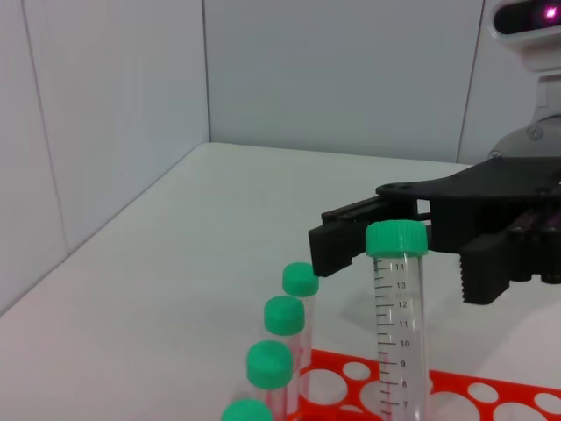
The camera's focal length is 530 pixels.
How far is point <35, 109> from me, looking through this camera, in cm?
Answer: 44.2 centimeters
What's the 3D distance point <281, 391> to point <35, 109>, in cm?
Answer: 33.0 centimeters
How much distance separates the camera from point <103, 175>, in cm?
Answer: 56.3 centimeters
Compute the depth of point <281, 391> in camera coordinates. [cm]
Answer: 23.8 centimeters
